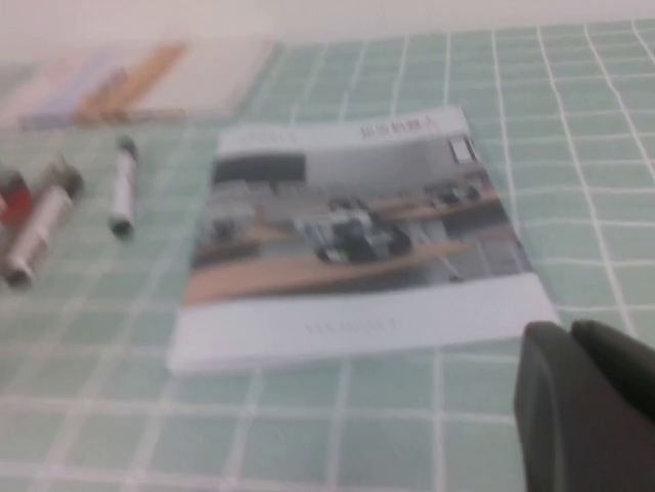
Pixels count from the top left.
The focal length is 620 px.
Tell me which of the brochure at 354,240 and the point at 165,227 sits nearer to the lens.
The brochure at 354,240
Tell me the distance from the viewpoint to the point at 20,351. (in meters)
Roughly 0.390 m
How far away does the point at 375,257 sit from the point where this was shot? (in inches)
Roughly 15.7 in
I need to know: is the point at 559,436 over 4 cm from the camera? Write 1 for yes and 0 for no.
1
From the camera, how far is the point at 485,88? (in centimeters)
Roughly 59.4 cm
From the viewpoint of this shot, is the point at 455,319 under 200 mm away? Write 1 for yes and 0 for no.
0
